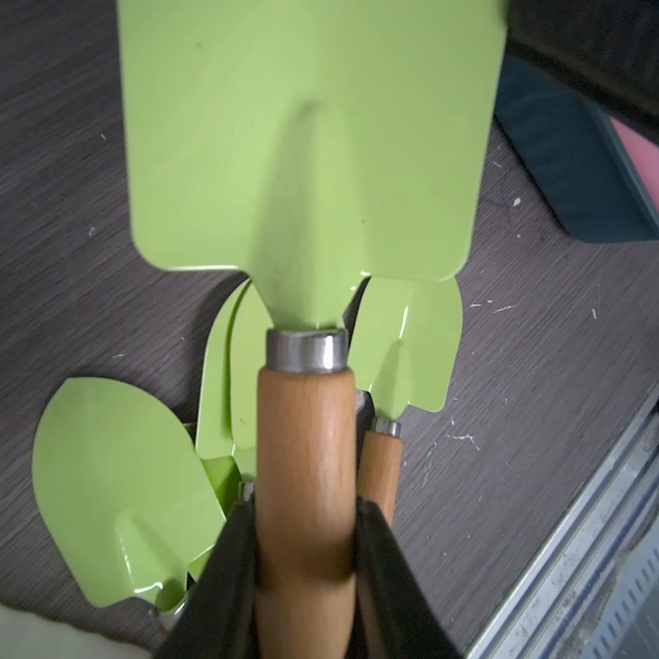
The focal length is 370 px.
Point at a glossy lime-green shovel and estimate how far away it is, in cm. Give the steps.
Location: (126, 497)
Edge pixels: (70, 379), (175, 605)
Apparent size = sqrt((175 - 70)^2 + (605 - 379)^2) = 249 px
True size ≈ 10.7 cm
Distance = focal length * true size / apparent size = 370 * 10.7 / 249 = 15.9 cm
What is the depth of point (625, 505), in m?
0.311
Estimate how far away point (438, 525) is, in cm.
24.5
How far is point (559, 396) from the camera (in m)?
0.283
